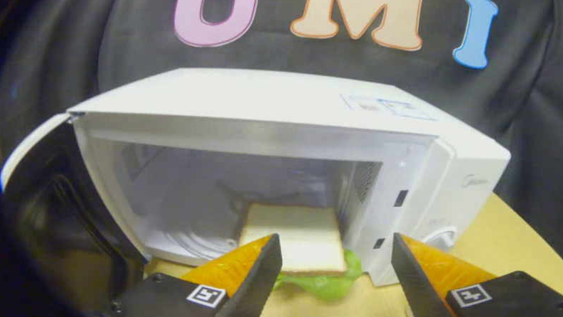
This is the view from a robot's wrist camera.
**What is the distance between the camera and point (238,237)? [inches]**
11.6

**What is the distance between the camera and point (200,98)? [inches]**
7.4

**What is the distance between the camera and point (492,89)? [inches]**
18.9

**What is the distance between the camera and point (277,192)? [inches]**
15.3

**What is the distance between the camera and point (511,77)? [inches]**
16.9

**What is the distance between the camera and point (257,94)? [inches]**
8.4

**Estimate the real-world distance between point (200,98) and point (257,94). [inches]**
2.3

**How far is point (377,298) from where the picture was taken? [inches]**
9.1

